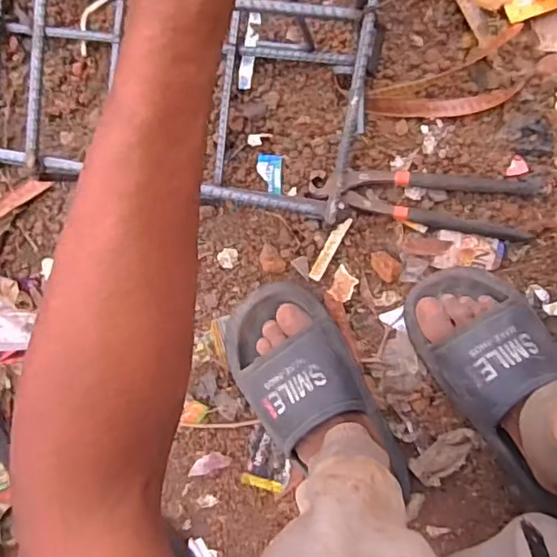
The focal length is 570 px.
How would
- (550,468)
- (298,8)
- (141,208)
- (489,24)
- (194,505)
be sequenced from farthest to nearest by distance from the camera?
(194,505)
(489,24)
(550,468)
(298,8)
(141,208)

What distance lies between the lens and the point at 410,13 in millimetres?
576

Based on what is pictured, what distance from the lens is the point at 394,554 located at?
0.925 ft

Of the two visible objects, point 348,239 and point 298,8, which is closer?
point 298,8

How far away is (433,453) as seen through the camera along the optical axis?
58.5 cm

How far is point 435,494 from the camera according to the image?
605 millimetres

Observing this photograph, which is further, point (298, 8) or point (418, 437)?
point (418, 437)

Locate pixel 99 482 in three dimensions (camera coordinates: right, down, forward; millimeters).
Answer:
(-77, 88, 250)

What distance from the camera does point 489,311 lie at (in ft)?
1.792

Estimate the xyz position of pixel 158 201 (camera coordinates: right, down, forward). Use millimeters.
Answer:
(-49, -31, 239)

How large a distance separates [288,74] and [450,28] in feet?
0.550

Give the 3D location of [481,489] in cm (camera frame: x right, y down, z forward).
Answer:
(21.8, 22.6, 59.6)

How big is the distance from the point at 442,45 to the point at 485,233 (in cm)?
19.3

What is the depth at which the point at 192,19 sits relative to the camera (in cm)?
21.5

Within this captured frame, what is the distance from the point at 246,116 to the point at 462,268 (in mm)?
268

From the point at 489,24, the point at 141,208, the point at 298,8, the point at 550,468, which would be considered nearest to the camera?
the point at 141,208

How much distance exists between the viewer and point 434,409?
588 mm

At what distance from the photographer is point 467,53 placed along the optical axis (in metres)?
0.566

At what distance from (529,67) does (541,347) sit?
26.9 cm

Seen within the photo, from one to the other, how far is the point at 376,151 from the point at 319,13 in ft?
0.620

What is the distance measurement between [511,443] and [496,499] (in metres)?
0.101

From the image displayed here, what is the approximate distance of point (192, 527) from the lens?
0.655m

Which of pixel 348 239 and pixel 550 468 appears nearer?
pixel 550 468
